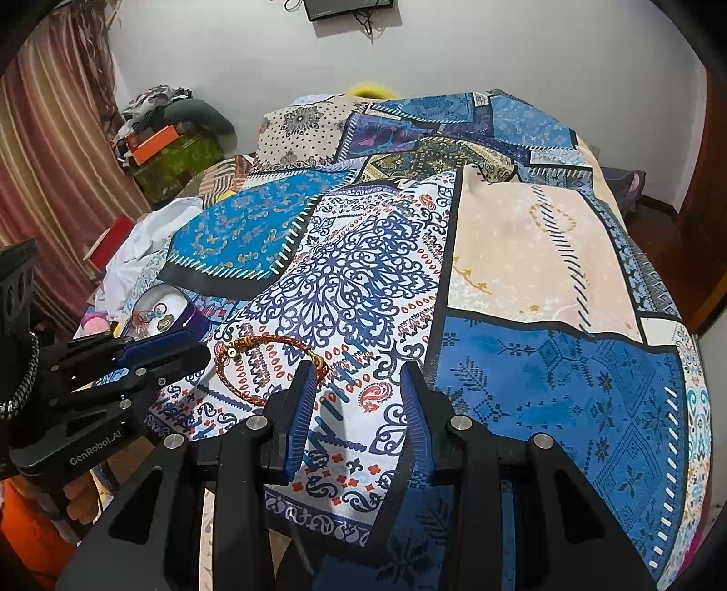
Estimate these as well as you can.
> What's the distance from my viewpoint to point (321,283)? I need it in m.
0.185
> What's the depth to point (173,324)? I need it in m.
0.212
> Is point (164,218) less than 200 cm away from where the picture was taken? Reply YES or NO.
YES
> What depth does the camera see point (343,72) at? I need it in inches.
41.9
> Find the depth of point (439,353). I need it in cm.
14.1
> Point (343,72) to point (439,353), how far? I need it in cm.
149.1
